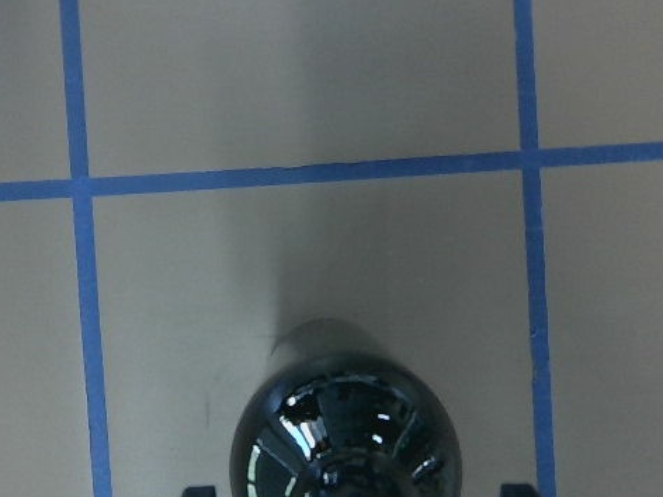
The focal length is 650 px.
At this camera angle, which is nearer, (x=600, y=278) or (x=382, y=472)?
(x=382, y=472)

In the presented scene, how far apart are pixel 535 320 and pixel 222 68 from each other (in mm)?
217

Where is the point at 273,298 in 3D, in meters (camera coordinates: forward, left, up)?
(0.350, 0.032, -0.027)

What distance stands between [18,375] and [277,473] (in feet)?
0.733

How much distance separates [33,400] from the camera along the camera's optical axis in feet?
1.123

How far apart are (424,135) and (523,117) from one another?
0.054 m

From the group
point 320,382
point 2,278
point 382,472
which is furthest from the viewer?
point 2,278

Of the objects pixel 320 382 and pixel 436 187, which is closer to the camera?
pixel 320 382

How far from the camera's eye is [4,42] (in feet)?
1.131

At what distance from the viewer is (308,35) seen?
1.156 feet

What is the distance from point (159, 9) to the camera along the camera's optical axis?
1.144 ft

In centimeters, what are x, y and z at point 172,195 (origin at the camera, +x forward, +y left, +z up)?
(34.8, 8.6, 2.8)

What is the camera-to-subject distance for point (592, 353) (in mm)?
357

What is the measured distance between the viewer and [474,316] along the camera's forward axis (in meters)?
0.355

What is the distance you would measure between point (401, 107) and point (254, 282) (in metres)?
0.123

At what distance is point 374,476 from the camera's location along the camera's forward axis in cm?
15.8

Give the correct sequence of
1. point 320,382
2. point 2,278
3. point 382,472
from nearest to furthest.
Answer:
point 382,472 → point 320,382 → point 2,278

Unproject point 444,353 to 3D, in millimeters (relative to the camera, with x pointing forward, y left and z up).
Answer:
(354, -61, -57)

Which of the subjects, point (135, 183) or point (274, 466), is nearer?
point (274, 466)

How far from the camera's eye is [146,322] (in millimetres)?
346

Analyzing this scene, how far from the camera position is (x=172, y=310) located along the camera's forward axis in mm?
347

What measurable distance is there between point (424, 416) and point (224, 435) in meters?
0.189

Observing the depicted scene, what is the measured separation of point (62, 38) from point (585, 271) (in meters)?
0.307
